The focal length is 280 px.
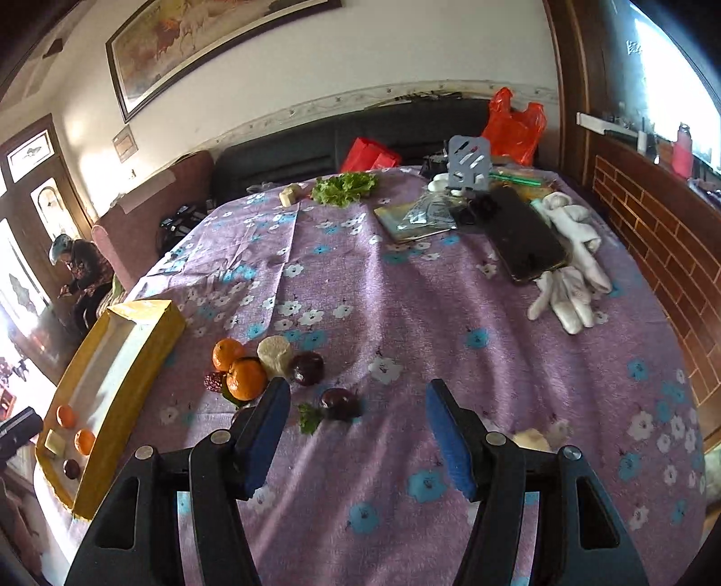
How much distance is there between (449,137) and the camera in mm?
1123

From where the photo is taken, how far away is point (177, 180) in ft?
4.189

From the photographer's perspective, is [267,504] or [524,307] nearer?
[267,504]

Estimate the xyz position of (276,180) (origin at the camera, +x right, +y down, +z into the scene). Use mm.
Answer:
(-444, -724, 1374)

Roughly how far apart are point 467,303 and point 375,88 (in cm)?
153.6

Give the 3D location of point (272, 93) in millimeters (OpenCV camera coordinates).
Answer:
(-509, -1320, 1238)

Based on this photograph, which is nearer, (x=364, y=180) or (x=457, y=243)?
(x=457, y=243)

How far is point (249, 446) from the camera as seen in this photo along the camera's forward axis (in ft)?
0.225

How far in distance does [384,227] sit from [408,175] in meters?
0.221

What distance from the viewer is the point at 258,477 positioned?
6.6 centimetres

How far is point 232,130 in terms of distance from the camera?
1414 millimetres

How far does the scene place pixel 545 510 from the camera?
0.050 m

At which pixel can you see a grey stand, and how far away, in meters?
(469, 165), 0.307 meters

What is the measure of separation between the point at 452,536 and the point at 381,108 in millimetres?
1581

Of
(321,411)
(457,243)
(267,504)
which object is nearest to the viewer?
(267,504)

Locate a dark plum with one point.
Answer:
(71, 469)

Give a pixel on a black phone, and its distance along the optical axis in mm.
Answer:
(523, 241), 264 mm

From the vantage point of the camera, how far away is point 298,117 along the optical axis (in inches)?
52.78

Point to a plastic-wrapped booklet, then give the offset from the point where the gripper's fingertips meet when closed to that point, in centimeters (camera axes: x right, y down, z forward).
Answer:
(419, 217), offset (8.0, -15.7, 20.4)

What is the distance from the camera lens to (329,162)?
50.97 inches

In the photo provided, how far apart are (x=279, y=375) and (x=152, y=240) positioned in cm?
146.5
